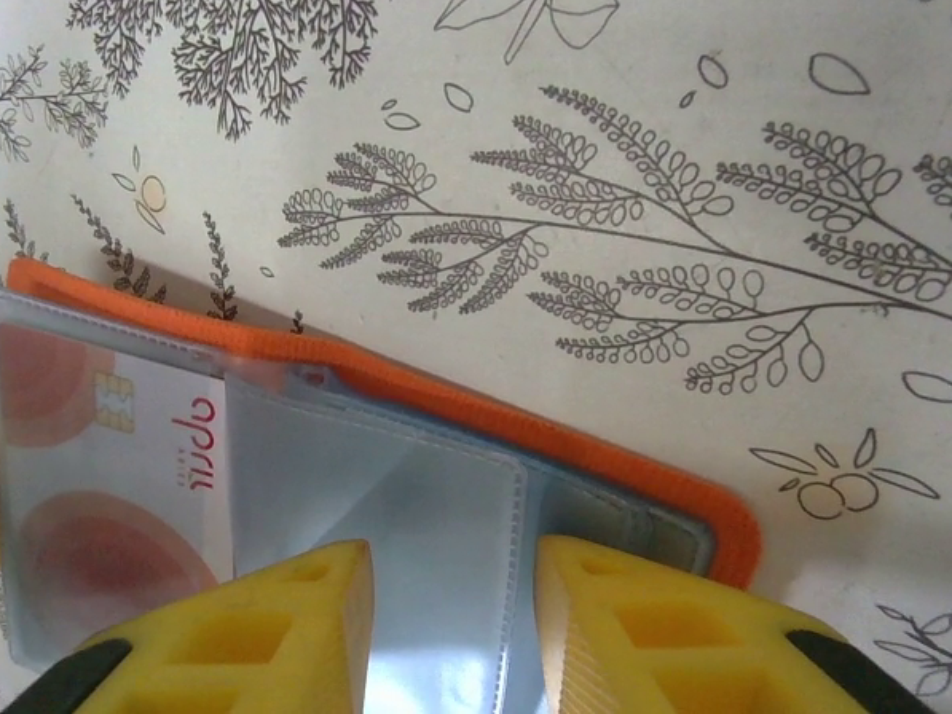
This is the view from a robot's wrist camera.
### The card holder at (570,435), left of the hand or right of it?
It's right for the card holder at (570,435).

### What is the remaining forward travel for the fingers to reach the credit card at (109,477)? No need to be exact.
3cm forward.

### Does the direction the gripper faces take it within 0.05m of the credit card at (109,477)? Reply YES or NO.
NO.

